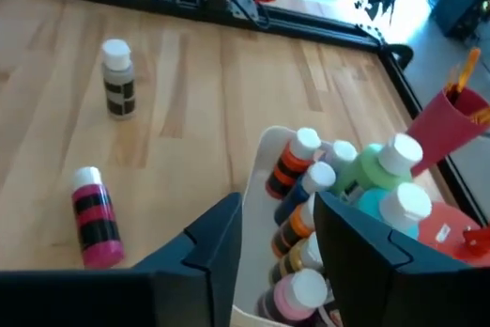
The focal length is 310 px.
Rotate this picture by 180°. Which side is the white cap at (400,154) on relative to the pink paint bottle at (101,247), right or left?

left

If you listed the objects in the order a Hebrew reader scans a line, which comes first, the pink paint bottle at (101,247) or the white cap at (400,154)?

the white cap

Once the picture is rotated 180 degrees, which would have the smaller top-origin y pixel value, the pink paint bottle at (101,247) or the white cap at (400,154)?

the pink paint bottle

